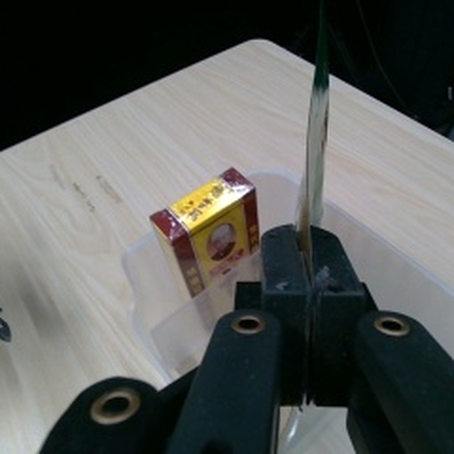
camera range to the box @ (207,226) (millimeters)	228
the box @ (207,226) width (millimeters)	61
